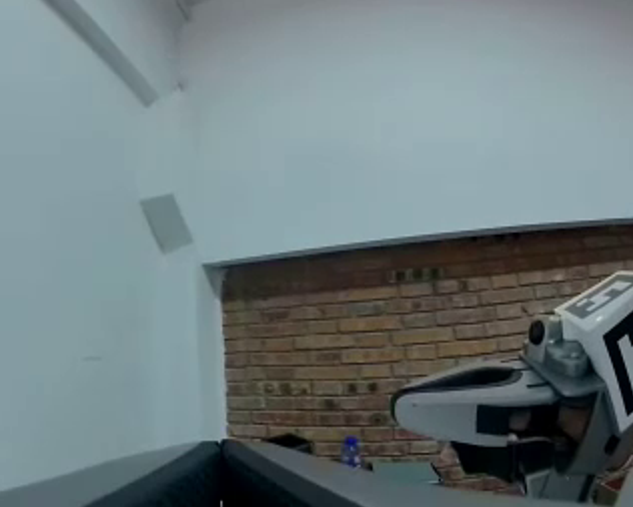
From the camera, how far is pixel [471, 303]? Roughly is fine.
52in
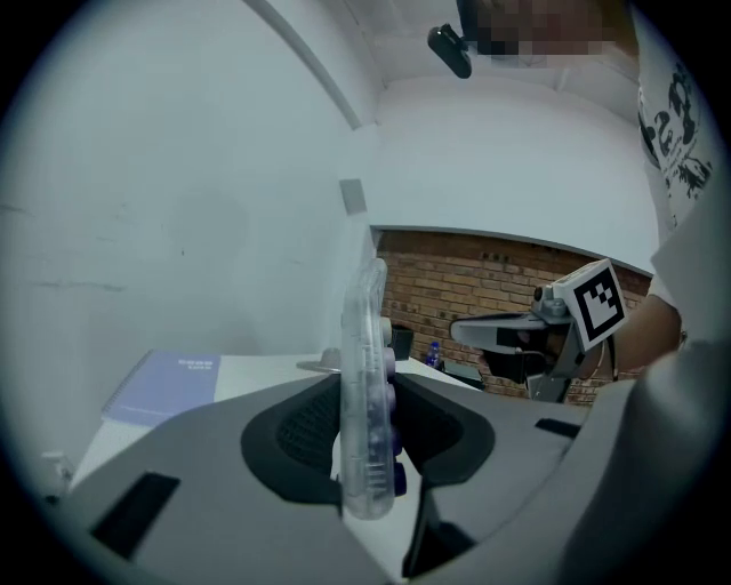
From the camera, how far is pixel [438, 162]? Roughly is fine.
41in
